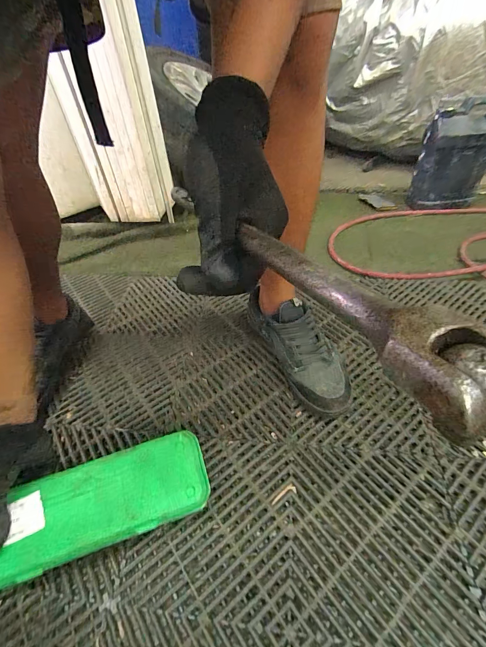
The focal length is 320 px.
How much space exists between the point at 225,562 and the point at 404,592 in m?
0.201

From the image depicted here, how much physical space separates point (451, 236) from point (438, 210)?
0.116 m

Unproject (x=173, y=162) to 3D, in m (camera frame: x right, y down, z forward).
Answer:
(-0.206, -0.482, 0.934)

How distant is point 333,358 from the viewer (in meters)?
0.533

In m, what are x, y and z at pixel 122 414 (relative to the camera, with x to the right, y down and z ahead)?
(-0.203, 0.153, 0.542)

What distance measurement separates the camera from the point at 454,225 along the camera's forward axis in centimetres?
102.3

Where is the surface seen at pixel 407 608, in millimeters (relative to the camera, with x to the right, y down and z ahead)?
(177, 305, 348)

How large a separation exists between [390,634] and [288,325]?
1.257 feet

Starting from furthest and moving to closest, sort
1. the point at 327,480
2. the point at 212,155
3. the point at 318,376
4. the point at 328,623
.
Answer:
1. the point at 318,376
2. the point at 327,480
3. the point at 328,623
4. the point at 212,155

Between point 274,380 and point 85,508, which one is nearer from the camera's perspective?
point 85,508

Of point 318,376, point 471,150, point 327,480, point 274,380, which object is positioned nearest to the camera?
point 327,480

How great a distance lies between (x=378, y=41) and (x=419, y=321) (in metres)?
1.295

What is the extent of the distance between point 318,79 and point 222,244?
246 mm

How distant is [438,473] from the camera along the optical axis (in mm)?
436

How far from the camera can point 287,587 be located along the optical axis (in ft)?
1.205

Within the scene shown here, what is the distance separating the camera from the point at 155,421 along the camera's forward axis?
1.737 feet

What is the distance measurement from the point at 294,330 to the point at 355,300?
1.365 ft

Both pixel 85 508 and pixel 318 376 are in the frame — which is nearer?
pixel 85 508

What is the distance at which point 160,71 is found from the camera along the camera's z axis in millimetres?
984

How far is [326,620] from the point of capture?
344 mm

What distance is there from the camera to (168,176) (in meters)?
0.951

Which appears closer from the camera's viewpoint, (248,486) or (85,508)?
(85,508)

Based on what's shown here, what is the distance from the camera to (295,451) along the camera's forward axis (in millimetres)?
475
